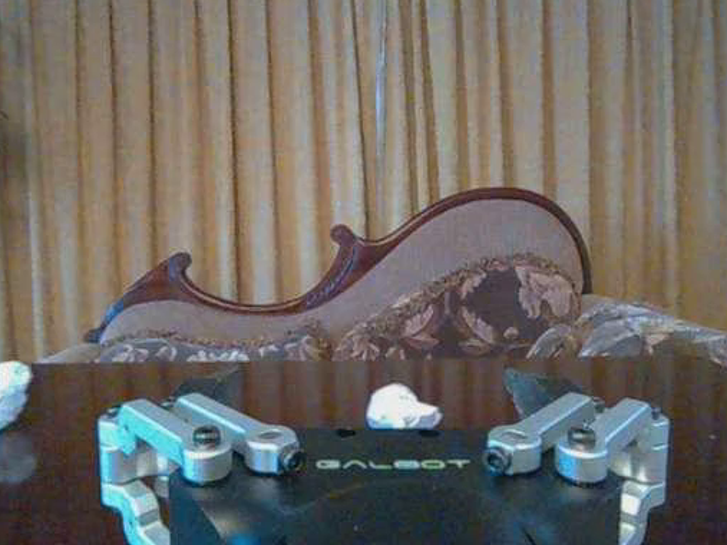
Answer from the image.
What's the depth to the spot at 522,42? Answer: ~2.31 meters
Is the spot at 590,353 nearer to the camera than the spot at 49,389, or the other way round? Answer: The spot at 49,389
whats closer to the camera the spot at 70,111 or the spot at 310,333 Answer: The spot at 310,333
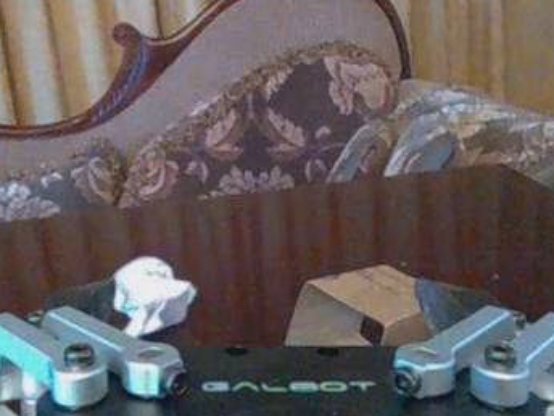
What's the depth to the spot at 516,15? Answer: ~2.40 meters
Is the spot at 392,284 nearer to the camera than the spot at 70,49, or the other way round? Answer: The spot at 392,284
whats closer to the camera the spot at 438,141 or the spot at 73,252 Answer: The spot at 73,252
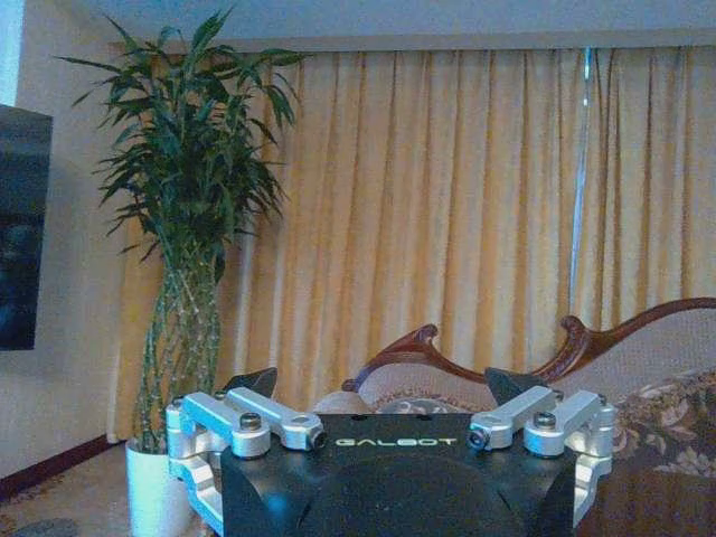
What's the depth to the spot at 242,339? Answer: ~2.41 meters
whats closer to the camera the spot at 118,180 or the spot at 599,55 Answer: The spot at 118,180
